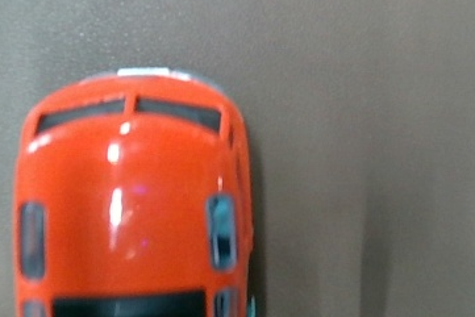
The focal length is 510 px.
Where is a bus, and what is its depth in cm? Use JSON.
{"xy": [133, 270], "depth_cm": 10.5}
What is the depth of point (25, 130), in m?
0.125
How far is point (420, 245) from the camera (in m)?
0.149
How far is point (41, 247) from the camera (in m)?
0.106
